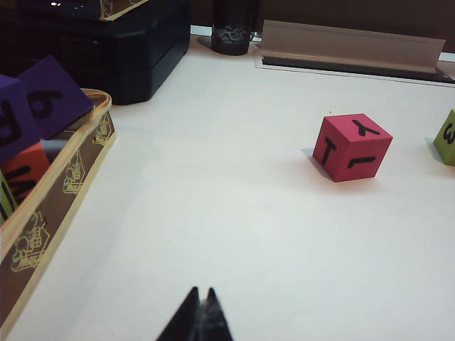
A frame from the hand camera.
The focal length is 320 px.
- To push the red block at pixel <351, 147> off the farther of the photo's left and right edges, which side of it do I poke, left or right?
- Right
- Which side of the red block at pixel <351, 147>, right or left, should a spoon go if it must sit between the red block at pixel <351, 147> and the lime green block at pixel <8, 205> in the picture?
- Left
